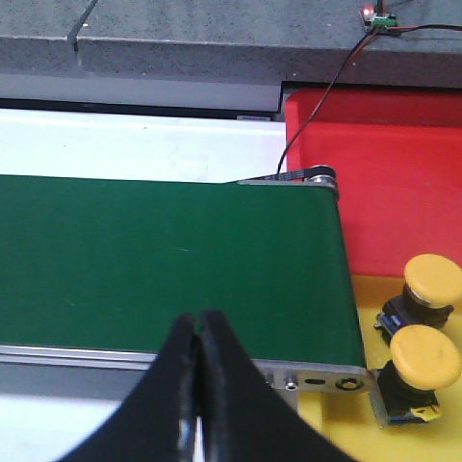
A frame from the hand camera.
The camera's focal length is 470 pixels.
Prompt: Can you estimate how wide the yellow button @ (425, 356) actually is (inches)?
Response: Approx. 1.4 in.

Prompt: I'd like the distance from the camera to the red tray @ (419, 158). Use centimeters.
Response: Approx. 49.4 cm.

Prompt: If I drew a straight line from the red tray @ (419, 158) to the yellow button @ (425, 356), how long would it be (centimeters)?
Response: Approx. 28.7 cm.

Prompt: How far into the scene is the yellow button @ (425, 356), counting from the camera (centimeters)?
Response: Approx. 26.5 cm.

